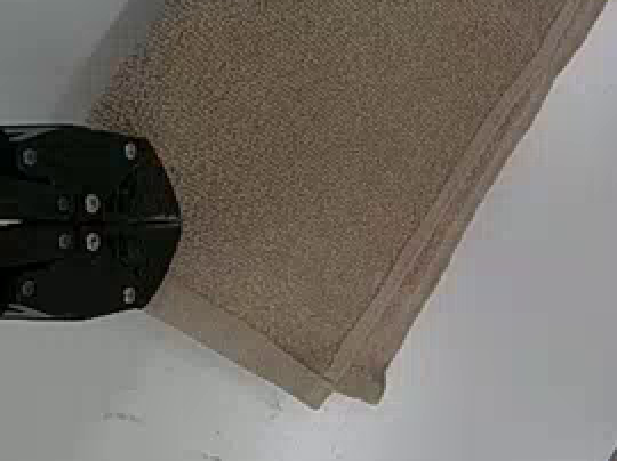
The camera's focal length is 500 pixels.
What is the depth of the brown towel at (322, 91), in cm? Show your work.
Actual size ~ 17.2 cm
Endpoints: (167, 2), (488, 186)
Size in pixels = sqrt((488 - 167)**2 + (186 - 2)**2) = 370 px
Distance from the camera = focal length * actual size / size in pixels = 500 * 17.2 / 370 = 23.2 cm
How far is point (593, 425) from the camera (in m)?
0.338
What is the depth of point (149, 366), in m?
0.213
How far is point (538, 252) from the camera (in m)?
0.285
